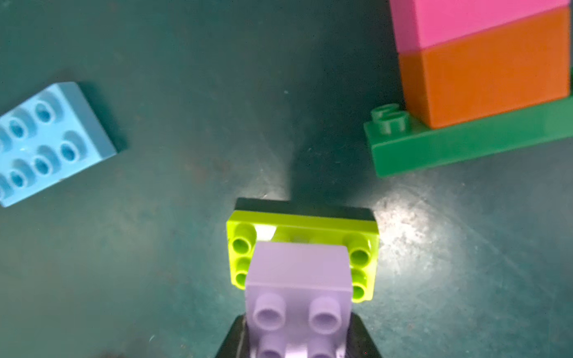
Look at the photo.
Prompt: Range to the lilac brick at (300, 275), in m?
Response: ~0.086m.

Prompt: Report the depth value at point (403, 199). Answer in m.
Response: ~0.115m.

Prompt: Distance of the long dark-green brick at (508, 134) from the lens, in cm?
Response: ~7.1cm.

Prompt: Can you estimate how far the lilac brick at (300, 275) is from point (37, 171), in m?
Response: ~0.124m.

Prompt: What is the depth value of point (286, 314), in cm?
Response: ~8.5cm.

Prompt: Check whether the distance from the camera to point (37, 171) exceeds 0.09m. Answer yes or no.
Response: Yes.

